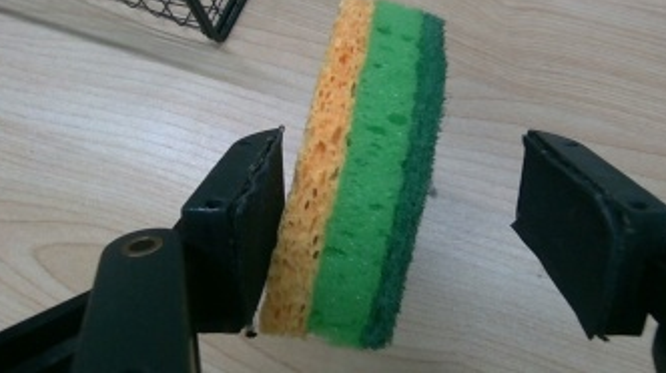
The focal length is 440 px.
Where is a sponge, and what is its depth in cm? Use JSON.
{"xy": [348, 227], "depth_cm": 8.4}
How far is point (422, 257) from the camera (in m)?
0.17
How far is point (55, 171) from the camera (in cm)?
18.5
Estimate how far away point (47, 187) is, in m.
0.18
